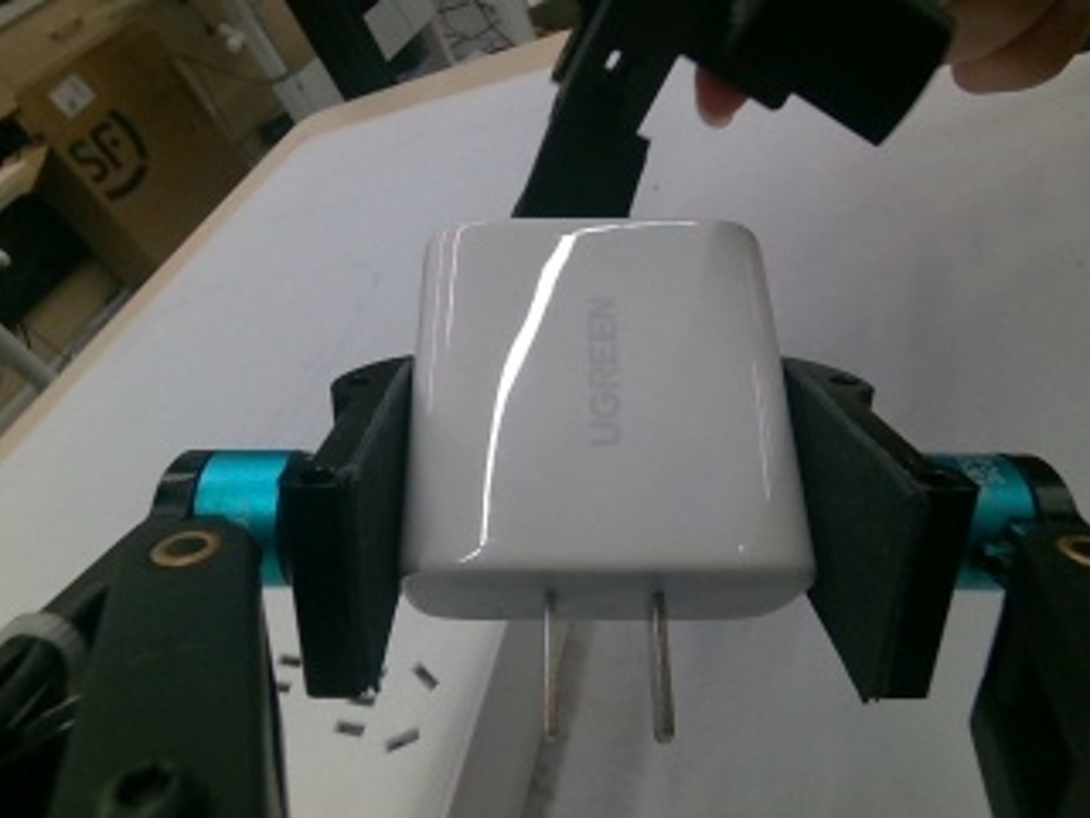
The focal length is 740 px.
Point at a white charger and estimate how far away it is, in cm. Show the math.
Position in the image: (604, 495)
Edge pixels: (413, 427), (788, 427)
Size in the image = 788 - 413 = 375 px
Real size ≈ 4.2 cm
Distance = focal length · real size / size in the image = 740 · 4.2 / 375 = 8.3 cm
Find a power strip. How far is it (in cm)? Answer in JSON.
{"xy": [420, 751], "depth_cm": 14.9}
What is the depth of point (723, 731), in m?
0.157
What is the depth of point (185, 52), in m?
2.470
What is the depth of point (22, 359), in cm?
163.5
